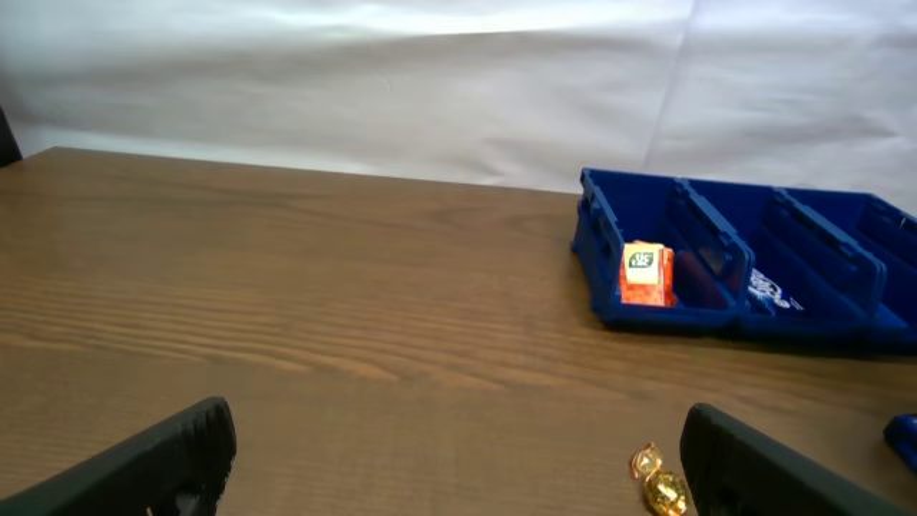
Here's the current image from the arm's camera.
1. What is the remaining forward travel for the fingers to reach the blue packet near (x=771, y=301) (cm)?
28.6 cm
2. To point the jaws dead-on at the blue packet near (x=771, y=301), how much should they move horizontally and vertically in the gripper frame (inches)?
10.3 in right, then 5.4 in down
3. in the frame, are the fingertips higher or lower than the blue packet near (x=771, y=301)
lower
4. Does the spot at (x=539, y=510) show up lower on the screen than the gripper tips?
yes
